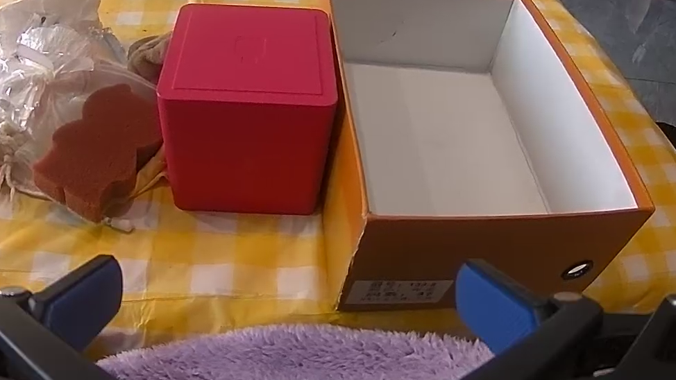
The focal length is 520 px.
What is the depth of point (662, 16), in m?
1.652
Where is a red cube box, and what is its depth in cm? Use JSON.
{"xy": [250, 109], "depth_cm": 32.3}
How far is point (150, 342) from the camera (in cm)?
31.8
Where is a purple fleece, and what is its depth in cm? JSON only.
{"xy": [271, 355], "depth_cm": 25.7}
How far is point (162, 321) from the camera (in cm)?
32.7
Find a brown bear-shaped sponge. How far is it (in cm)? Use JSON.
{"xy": [96, 143], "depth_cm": 37.7}
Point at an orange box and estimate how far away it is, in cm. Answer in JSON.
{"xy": [489, 234], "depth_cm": 28.0}
